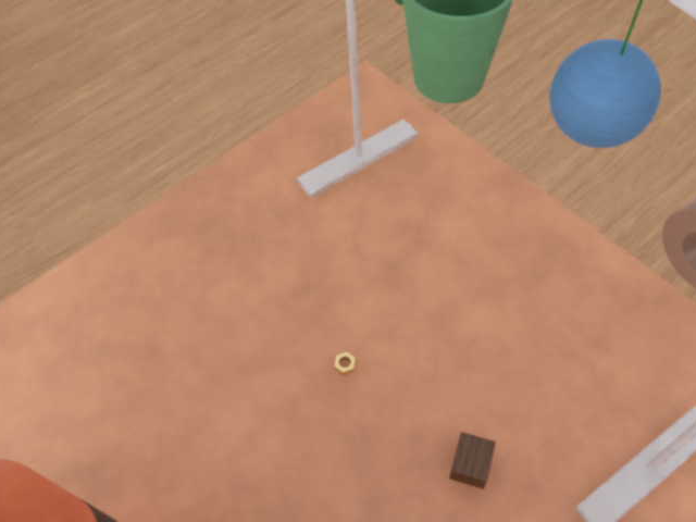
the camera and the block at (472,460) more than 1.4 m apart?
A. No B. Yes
A
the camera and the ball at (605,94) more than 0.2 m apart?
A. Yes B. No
A
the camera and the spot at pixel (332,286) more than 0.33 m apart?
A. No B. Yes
B
